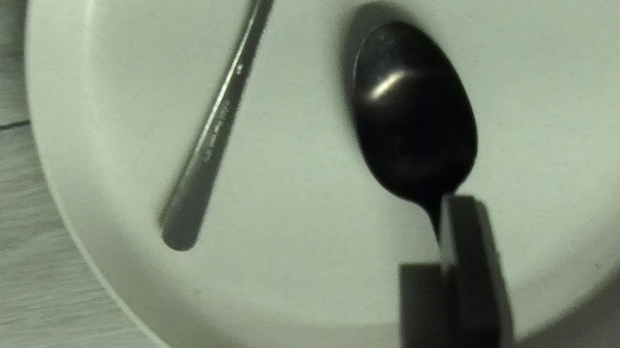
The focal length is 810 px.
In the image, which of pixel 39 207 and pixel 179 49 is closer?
pixel 179 49

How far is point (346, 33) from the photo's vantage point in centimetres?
29.6

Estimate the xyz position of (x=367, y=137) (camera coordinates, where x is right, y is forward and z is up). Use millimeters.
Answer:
(21, 292, 13)

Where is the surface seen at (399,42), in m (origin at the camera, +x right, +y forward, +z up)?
(0.031, 0.286, 0.046)

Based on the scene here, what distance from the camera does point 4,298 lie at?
348 millimetres

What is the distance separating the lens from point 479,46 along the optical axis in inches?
11.37

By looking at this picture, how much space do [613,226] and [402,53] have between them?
0.100m

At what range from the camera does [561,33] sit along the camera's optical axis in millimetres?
282

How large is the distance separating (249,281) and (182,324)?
0.030m

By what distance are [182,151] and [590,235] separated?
15.6 centimetres

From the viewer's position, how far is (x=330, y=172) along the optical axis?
0.308 metres

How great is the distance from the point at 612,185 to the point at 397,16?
9.8 cm

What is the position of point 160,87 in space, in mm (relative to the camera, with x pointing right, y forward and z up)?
(-54, 313, 32)

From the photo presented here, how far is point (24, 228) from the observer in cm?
33.9

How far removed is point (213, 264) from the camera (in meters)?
0.325

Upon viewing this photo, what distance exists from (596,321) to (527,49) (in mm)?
103

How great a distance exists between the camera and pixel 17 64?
1.066ft

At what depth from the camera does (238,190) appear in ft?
1.038

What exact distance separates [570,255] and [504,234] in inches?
1.01
